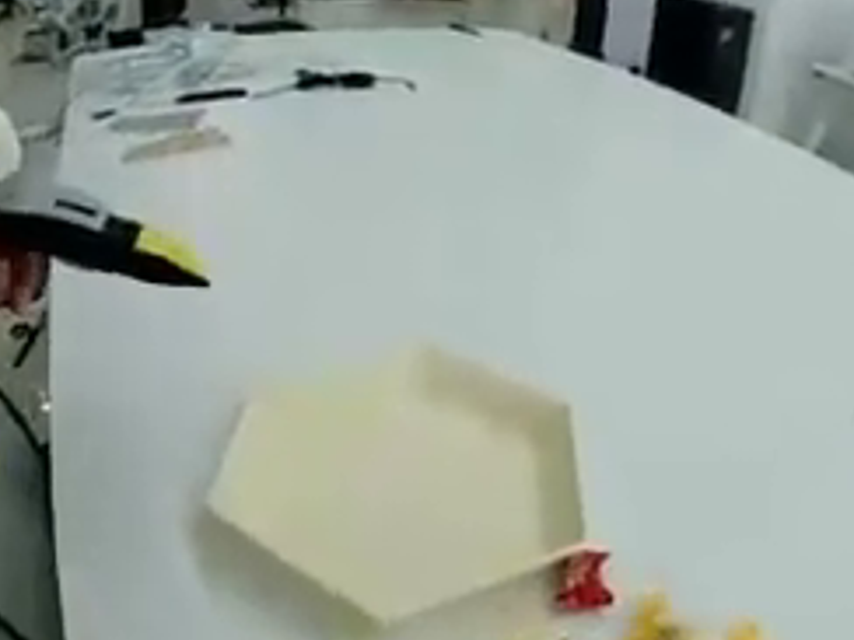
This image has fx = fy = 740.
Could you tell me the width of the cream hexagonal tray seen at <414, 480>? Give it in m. It's about 0.202 m across.
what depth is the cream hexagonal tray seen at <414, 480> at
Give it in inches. Close to 16.9 in.
